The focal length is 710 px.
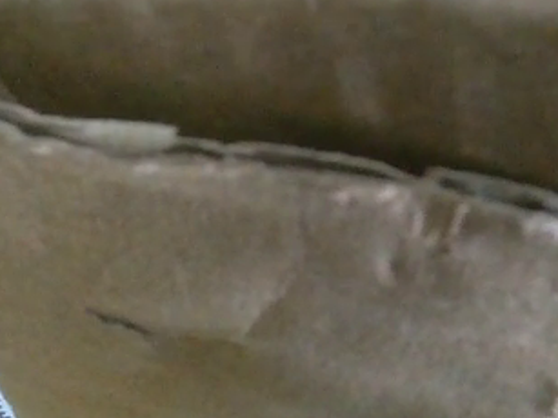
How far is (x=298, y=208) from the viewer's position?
0.06 m

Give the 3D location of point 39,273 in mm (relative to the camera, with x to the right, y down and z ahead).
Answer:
(-23, 6, 69)

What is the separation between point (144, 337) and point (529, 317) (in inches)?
1.42

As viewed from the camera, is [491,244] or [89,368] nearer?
[491,244]

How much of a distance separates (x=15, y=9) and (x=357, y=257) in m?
0.04

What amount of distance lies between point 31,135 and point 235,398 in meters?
0.03

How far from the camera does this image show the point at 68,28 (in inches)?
2.53

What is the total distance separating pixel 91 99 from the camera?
0.07 metres

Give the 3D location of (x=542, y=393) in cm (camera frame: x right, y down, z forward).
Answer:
(2.2, 1.6, 5.8)

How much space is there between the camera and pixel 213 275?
0.200 ft

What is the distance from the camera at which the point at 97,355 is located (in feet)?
0.24

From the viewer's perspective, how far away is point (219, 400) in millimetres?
72

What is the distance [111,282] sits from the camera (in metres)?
0.07

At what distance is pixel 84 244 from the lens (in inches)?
2.52

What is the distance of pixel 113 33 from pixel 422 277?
0.110 ft

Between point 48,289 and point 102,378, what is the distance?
1.3 centimetres

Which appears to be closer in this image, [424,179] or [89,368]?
[424,179]

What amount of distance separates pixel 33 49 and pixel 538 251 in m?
0.05

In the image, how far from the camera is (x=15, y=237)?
67mm

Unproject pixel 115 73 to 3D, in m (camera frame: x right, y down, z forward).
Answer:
(-0.015, -0.012, 0.065)
